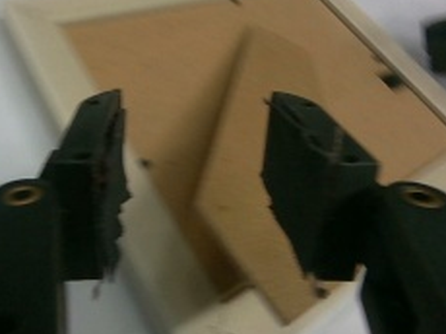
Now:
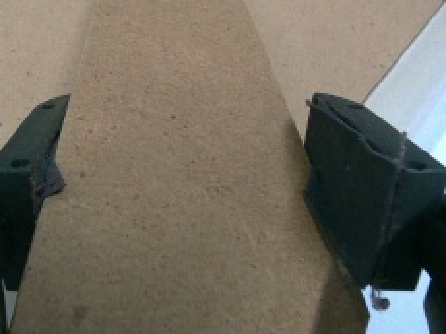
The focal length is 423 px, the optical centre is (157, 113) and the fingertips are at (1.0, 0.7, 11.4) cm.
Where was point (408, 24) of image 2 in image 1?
[433, 147]
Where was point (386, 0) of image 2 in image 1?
[420, 129]
